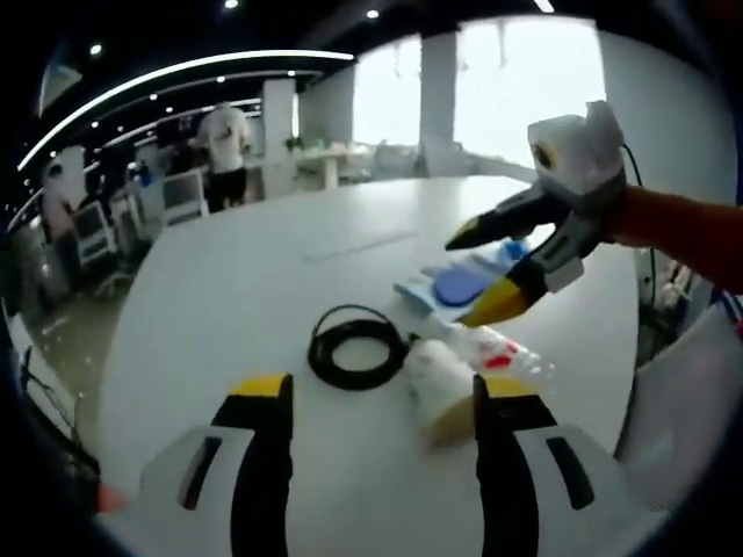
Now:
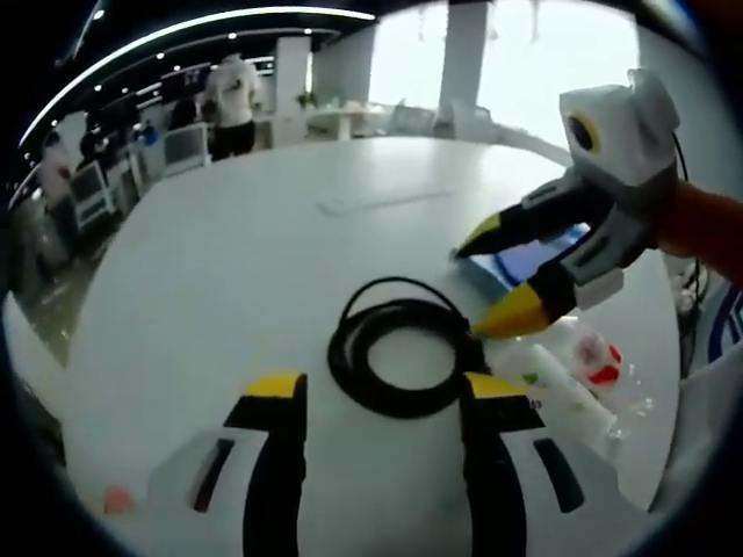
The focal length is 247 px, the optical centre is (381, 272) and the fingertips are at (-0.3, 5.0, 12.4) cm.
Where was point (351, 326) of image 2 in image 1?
[320, 340]
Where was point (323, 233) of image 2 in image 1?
[309, 276]
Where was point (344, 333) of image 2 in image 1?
[316, 346]
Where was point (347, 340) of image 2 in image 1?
[318, 351]
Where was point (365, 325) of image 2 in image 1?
[331, 339]
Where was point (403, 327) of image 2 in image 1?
[360, 341]
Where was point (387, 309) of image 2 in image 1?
[349, 327]
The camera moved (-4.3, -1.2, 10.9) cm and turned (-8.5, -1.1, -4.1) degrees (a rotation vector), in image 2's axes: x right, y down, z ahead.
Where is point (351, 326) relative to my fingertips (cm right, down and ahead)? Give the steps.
Match in image 1: (320, 340)
Lens distortion: too large to triangulate
Depth by eye ≈ 18.8 cm
Right of the camera = (x − centre x) × depth ÷ focal length = (351 − 381) × 18.8 ÷ 247 = -2.3 cm
Down from the camera = (y − centre y) × depth ÷ focal length = (326 − 272) × 18.8 ÷ 247 = 4.1 cm
From the fingertips = (right, down, depth) − fingertips = (-2.3, 4.1, 18.8) − (-0.3, 5.0, 12.4) = (-2.0, -0.9, 6.4) cm
Is that point where the fingertips would close? no
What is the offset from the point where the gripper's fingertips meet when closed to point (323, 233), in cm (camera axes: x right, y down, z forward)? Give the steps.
Match in image 1: (309, 276)
Lens distortion: small
Without the rotation = (309, 276) rotated by (8.5, 1.1, 4.1) degrees = (315, 234)
Parallax in x = 315 − 323 = -8 px, too small to triangulate
Depth by eye ≈ 30.9 cm
Right of the camera ≈ -7.5 cm
Down from the camera ≈ -5.0 cm
From the fingertips = (right, down, depth) − fingertips = (-7.5, -5.0, 30.9) − (-0.3, 5.0, 12.4) = (-7.2, -10.0, 18.5) cm
Is that point where the fingertips would close? no
